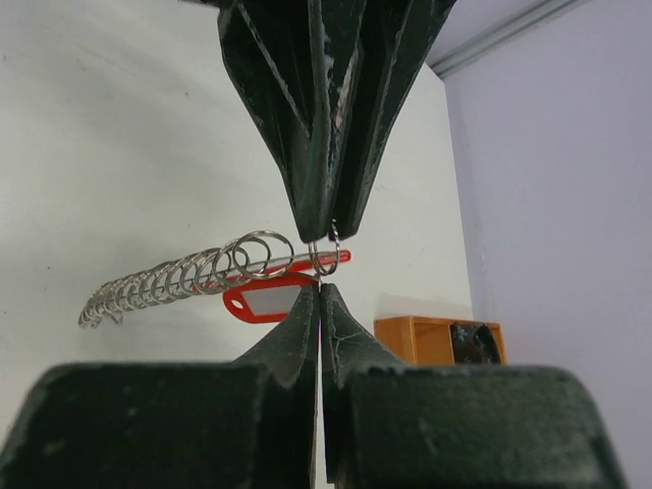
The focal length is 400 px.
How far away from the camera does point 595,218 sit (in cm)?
57.1

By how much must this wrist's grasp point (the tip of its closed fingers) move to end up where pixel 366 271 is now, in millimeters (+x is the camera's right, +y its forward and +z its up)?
(48, 310, -13)

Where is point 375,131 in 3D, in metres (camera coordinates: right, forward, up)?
(0.015, 0.122, 0.035)

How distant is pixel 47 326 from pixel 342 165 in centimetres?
20.2

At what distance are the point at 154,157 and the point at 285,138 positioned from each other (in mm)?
201

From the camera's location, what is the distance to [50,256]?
23.3 centimetres

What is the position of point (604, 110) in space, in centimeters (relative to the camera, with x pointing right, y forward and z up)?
(42.2, 59.6, 20.5)

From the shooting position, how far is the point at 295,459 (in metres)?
0.059

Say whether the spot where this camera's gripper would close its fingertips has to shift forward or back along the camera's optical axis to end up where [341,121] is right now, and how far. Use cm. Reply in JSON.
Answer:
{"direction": "back", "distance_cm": 3.5}

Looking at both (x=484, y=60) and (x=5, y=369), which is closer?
(x=5, y=369)

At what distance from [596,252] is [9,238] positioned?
657 mm

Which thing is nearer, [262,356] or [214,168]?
[262,356]

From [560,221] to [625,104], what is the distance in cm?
19.1

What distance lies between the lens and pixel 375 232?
0.492 m

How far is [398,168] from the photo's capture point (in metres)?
0.575

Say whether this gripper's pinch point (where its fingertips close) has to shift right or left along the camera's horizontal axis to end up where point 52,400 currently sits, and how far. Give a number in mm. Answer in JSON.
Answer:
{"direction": "left", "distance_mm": 20}

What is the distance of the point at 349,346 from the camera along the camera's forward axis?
8.6 centimetres

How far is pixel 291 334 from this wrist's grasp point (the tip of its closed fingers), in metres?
0.056

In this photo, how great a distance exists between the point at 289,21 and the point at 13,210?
0.205 meters

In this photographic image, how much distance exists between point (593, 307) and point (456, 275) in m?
0.188

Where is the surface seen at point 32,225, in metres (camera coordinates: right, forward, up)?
(-0.171, 0.229, 0.012)

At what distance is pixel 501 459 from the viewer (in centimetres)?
2.9

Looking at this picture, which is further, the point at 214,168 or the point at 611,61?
the point at 611,61

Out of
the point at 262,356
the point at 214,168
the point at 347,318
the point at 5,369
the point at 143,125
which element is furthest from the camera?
the point at 214,168

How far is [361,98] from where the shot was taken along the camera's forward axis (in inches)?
4.83

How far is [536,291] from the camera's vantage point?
603 millimetres

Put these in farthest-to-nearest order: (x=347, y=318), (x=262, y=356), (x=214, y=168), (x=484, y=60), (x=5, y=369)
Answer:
(x=484, y=60) > (x=214, y=168) > (x=5, y=369) > (x=347, y=318) > (x=262, y=356)
